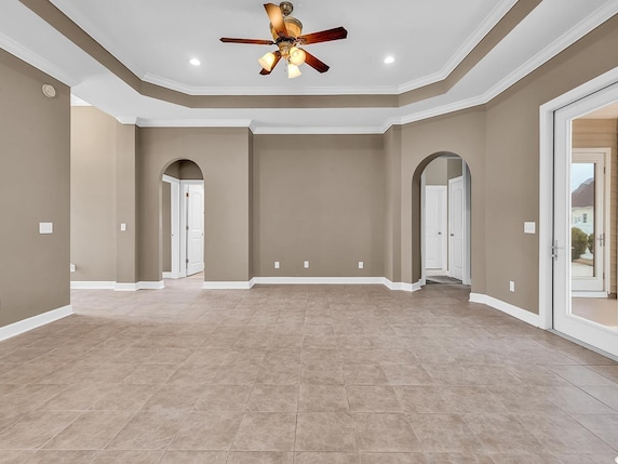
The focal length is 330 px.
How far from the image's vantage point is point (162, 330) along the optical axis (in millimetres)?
3698

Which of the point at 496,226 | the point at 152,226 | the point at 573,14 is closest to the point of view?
the point at 573,14

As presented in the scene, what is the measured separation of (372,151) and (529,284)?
3665mm

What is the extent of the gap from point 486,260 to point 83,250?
6.91 metres

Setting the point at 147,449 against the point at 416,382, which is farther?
the point at 416,382

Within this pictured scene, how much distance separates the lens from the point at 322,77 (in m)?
4.83

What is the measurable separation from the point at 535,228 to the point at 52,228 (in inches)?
229

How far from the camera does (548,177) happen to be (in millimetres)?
3743

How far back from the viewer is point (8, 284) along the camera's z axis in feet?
11.1

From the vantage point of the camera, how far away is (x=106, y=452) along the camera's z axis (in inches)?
65.8

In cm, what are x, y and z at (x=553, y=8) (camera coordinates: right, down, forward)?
(211, -193, 289)

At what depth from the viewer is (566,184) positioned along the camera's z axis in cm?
358

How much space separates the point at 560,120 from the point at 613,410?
2875 millimetres

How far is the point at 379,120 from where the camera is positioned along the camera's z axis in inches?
238

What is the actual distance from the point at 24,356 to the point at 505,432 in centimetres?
383

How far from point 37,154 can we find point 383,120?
5185 mm

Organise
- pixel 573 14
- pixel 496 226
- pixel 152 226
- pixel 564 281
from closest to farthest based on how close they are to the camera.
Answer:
pixel 573 14, pixel 564 281, pixel 496 226, pixel 152 226

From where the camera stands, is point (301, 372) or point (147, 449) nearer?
point (147, 449)

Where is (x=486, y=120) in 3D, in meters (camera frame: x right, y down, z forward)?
(2.65, -1.66, 4.99)

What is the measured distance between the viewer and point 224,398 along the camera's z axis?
222 cm

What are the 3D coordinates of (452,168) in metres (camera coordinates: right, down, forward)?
(3.47, -1.55, 8.07)

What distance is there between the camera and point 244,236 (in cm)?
605

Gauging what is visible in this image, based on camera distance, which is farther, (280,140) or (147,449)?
(280,140)
